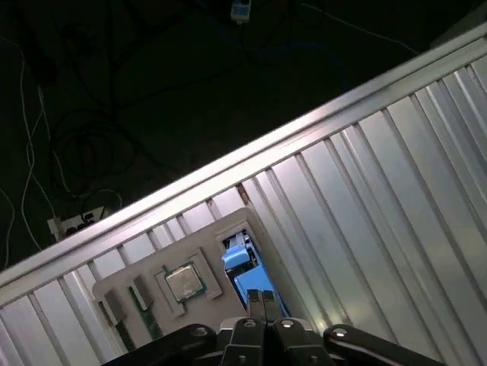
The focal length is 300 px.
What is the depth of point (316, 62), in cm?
120.3
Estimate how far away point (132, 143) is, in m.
1.19
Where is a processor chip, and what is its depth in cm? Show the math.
Position in the image: (185, 284)
Endpoints: (177, 269), (191, 296)
Apparent size = √((191 - 177)² + (296 - 269)²) = 30 px
Actual size ≈ 3.4 cm
Distance from the camera = focal length × actual size / apparent size = 300 × 3.4 / 30 = 34.0 cm
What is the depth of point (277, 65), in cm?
119.9
